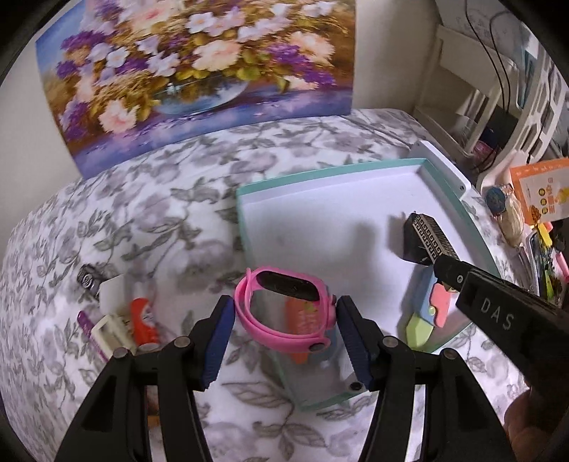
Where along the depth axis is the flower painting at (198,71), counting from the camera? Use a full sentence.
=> The z-distance from the camera to the flower painting at (198,71) is 25.0 centimetres.
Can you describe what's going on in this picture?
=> A black two-fingered gripper is holding a pink, ring-shaped item above a table. Behind it is a white tray with a teal rim holding a few small objects, and more small items lie on the cloth to the left. A colorful picture of flowers stands at the back, with assorted clutter along the right side.
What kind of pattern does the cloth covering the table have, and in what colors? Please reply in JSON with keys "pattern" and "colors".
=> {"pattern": "flowers and leaves", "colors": ["white", "gray"]}
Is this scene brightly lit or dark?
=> Brightly lit
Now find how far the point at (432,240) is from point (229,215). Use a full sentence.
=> The distance separating point (229,215) and the point at (432,240) is roughly 21.9 centimetres.
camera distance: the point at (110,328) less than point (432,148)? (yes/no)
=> yes
